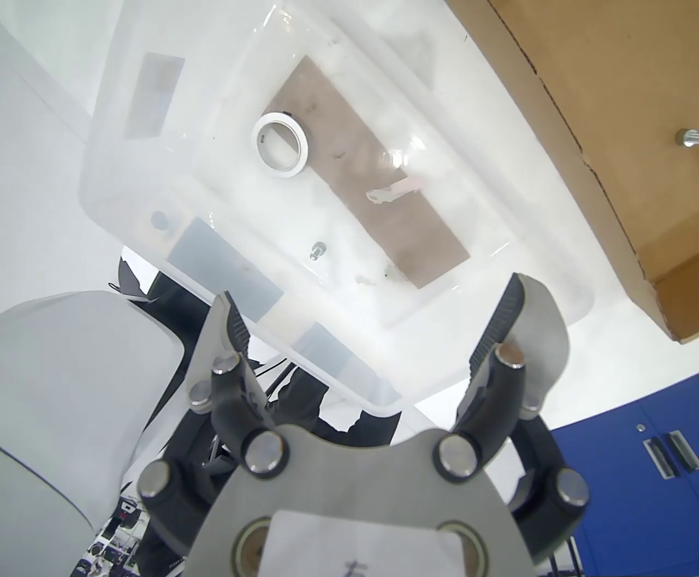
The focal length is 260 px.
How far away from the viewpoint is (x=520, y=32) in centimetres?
16.5

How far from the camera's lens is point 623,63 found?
0.537 feet

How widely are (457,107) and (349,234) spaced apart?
13.4 centimetres

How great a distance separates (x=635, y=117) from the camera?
17.8cm

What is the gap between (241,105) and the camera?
0.696 feet

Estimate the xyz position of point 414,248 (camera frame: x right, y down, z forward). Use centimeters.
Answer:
(5.5, -2.4, 25.6)

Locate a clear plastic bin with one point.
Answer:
(95,180)

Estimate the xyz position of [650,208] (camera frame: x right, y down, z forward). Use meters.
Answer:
(0.241, -0.053, 0.206)

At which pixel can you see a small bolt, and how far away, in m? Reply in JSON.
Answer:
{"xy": [317, 251], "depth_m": 0.261}

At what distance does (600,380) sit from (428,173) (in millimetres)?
330

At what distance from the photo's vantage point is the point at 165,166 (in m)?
0.217

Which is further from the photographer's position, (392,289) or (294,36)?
(392,289)

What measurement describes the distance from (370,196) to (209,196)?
16.0cm

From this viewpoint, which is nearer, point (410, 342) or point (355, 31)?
point (355, 31)

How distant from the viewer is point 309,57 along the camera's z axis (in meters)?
0.192

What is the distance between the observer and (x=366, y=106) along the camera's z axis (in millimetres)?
203

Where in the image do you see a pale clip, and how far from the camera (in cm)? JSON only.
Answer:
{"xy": [393, 192], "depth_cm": 23.3}

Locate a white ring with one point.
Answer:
(279, 143)

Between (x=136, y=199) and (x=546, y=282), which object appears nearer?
(x=136, y=199)

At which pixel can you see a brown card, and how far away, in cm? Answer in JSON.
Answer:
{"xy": [431, 246], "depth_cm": 25.3}

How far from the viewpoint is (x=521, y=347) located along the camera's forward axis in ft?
0.269

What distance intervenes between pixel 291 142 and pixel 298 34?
2.92 inches
